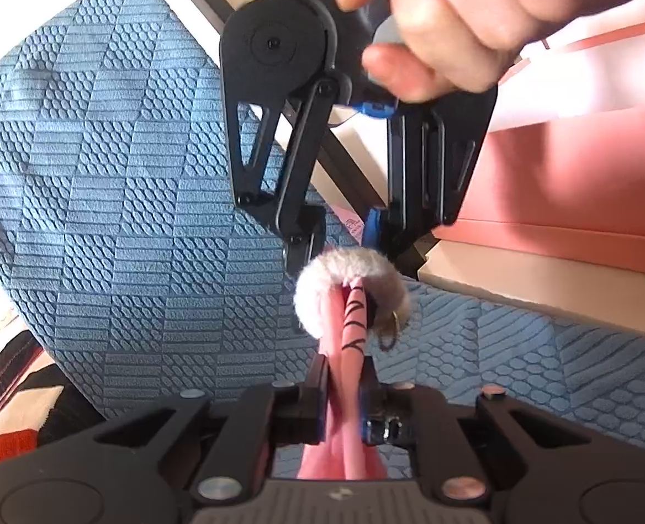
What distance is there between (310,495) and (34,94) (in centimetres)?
50.2

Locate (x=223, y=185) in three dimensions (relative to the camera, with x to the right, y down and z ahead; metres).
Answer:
(-0.105, -0.081, 0.428)

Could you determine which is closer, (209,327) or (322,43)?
(322,43)

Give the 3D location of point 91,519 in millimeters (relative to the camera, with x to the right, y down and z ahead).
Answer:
(-37, 39, 49)

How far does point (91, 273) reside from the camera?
395 millimetres

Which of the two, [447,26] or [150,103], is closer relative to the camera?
[447,26]

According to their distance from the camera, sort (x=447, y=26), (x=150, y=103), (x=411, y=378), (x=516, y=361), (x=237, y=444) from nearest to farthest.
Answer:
(x=237, y=444)
(x=447, y=26)
(x=516, y=361)
(x=411, y=378)
(x=150, y=103)

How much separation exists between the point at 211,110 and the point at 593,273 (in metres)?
0.395

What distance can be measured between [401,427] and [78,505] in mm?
72

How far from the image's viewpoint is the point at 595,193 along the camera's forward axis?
0.744 ft

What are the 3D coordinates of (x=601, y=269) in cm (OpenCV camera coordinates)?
(20.7, 0.3, 26.3)

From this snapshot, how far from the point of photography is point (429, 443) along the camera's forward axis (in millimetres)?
72

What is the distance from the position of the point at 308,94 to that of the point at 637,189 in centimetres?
19.4

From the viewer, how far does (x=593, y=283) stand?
0.260m

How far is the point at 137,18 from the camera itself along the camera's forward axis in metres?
0.390

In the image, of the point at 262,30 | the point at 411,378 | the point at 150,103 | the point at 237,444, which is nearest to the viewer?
the point at 237,444

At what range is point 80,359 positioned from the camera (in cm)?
38.4

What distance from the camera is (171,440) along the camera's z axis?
72mm

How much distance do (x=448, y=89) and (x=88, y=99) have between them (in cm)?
41.2

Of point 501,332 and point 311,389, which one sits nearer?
point 311,389

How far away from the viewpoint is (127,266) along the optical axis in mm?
405

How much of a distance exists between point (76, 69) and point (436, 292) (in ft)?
1.514

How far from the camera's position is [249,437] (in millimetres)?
75
